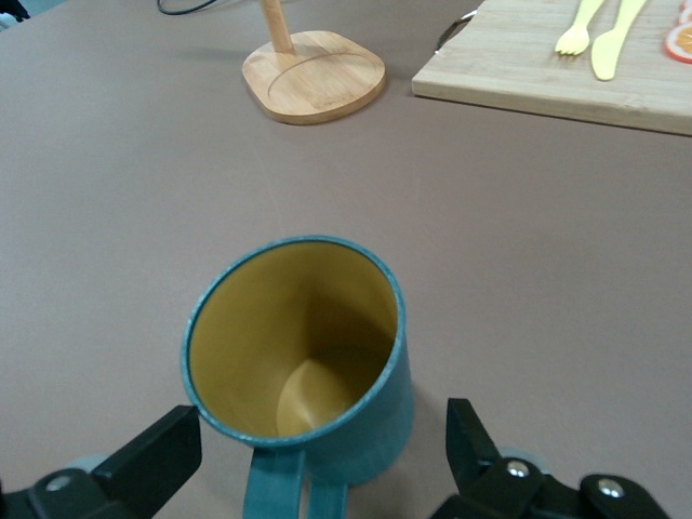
[INFO] the cup left-right relation to gripper: left
[INFO] the cup axial distance ahead of gripper: 70 mm
